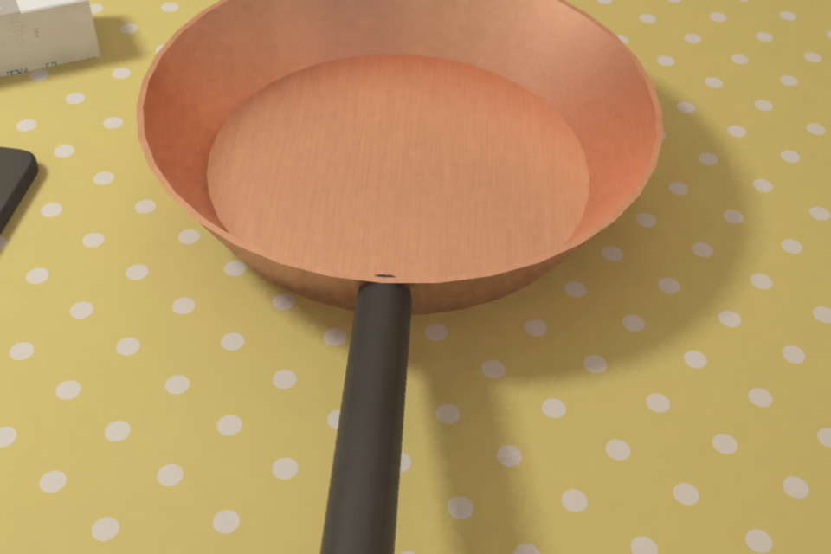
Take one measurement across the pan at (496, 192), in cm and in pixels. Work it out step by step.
Actual size ≈ 18.8 cm
Opposite edges: (282, 287), (662, 120)
Size in pixels = √((662 - 282)² + (287 - 120)²) = 415 px
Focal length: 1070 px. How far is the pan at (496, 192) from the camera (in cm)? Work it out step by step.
Distance = focal length × actual size / size in pixels = 1070 × 18.8 / 415 = 48.5 cm
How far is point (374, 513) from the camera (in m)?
0.316
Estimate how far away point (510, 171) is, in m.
0.520
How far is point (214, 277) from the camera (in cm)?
47.0
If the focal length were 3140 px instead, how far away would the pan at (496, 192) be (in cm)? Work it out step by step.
Distance = focal length × actual size / size in pixels = 3140 × 18.8 / 415 = 142.2 cm
